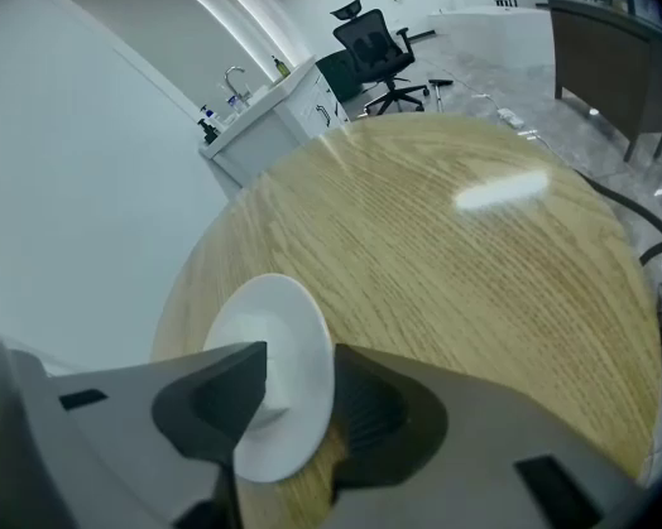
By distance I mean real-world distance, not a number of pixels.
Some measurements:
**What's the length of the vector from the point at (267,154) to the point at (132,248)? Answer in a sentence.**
A string stretched from the point at (267,154) to the point at (132,248) would measure 24.8 inches.

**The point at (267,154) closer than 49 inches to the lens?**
yes

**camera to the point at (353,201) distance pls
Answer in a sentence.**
From the viewpoint of this photo, the point at (353,201) is 6.3 inches away.

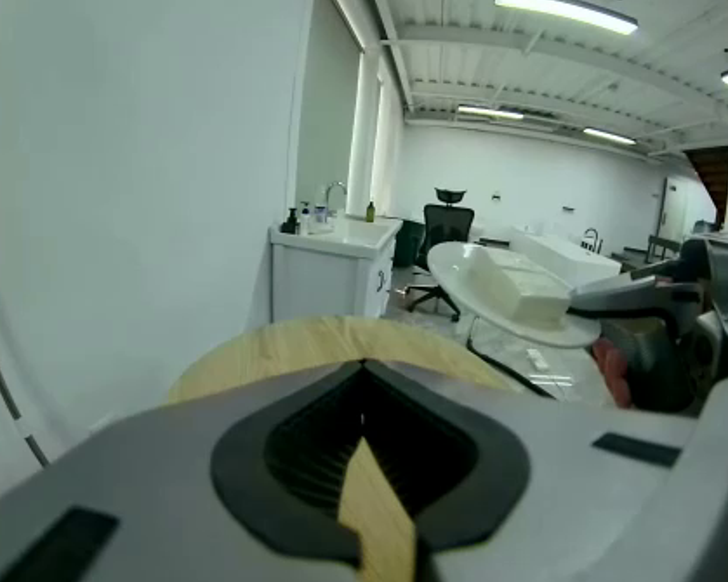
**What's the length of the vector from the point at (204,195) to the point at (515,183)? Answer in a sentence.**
A string stretched from the point at (204,195) to the point at (515,183) would measure 189.8 inches.

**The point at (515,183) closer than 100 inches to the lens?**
no

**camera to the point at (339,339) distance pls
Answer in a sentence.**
From the viewpoint of this photo, the point at (339,339) is 22.6 inches away.

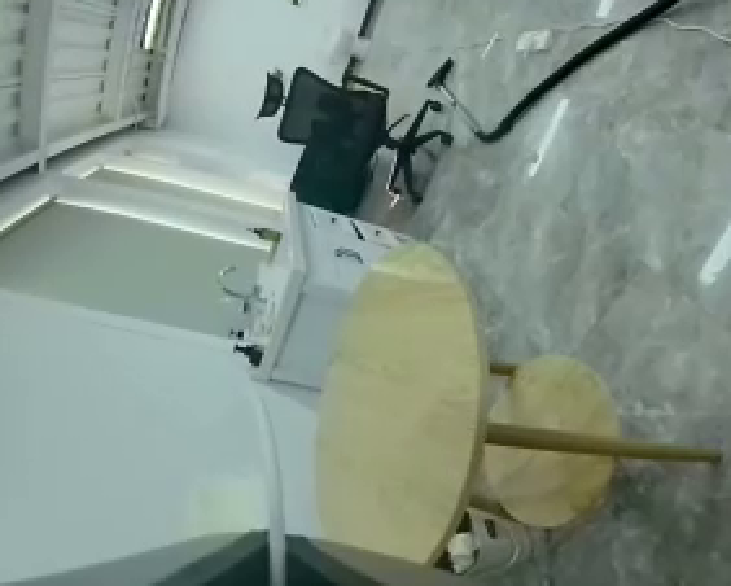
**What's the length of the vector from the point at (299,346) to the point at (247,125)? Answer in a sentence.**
A string stretched from the point at (299,346) to the point at (247,125) would measure 178.2 inches.

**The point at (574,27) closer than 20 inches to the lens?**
no

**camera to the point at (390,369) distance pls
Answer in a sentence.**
From the viewpoint of this photo, the point at (390,369) is 24.2 inches away.

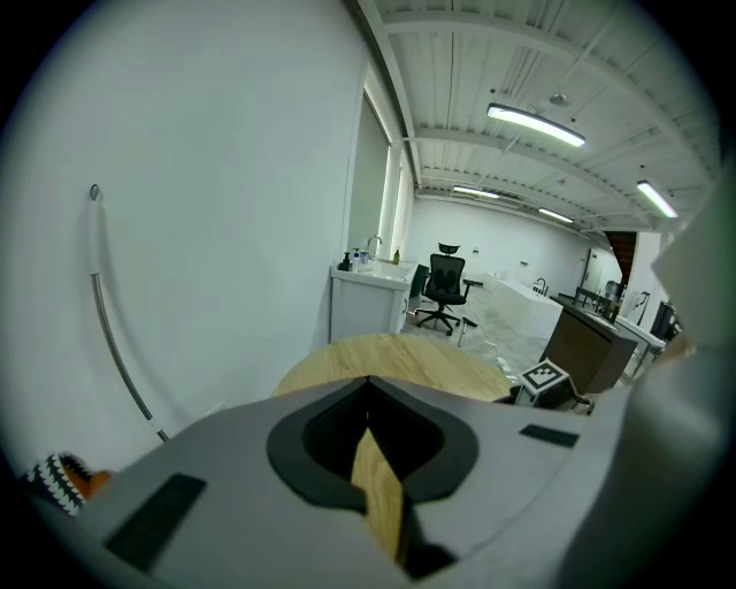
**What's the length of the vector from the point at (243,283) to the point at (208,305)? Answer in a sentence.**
A string stretched from the point at (243,283) to the point at (208,305) would measure 5.3 inches.

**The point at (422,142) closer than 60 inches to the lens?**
no

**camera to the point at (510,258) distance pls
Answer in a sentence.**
From the viewpoint of this photo, the point at (510,258) is 151.0 inches away.

